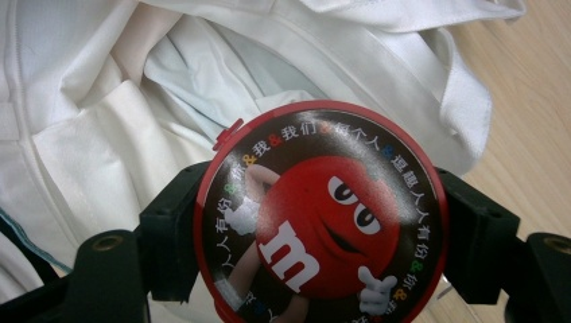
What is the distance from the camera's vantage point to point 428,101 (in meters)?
0.17

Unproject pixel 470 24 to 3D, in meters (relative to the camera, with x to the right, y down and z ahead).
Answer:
(0.177, -0.130, 0.277)

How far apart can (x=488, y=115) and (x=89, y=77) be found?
0.783 ft

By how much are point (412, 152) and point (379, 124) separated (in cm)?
1.0

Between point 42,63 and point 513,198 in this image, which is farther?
point 513,198

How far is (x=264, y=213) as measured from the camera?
2.66 inches

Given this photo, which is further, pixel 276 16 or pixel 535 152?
pixel 535 152

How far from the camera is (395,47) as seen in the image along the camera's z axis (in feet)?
0.61

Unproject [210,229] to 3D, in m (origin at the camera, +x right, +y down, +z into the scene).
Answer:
(-0.018, 0.016, 0.069)

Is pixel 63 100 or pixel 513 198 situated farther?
pixel 513 198

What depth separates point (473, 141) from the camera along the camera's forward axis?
0.445 feet

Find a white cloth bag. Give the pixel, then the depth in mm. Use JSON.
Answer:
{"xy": [101, 115], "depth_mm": 209}

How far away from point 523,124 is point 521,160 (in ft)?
0.11

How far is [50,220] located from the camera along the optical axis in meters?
0.18

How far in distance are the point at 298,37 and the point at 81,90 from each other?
154 millimetres

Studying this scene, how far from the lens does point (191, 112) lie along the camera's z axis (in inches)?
8.88

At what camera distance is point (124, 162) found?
206mm

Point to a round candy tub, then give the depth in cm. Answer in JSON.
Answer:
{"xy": [321, 213], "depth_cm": 6.7}

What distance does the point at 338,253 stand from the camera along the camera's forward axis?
68 millimetres
